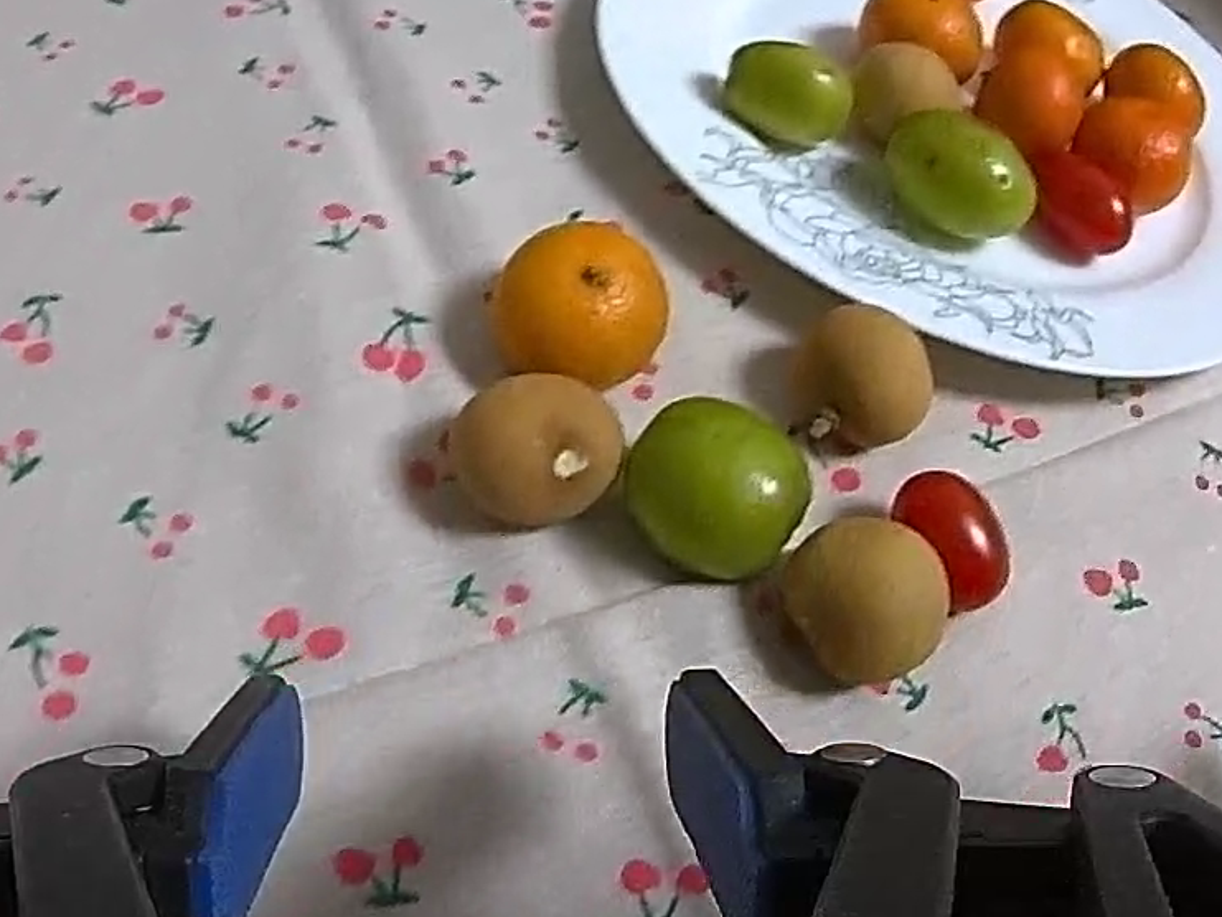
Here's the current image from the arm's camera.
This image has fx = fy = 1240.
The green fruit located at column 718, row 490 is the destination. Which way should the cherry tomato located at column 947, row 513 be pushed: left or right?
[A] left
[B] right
A
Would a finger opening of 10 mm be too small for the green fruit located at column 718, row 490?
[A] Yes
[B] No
A
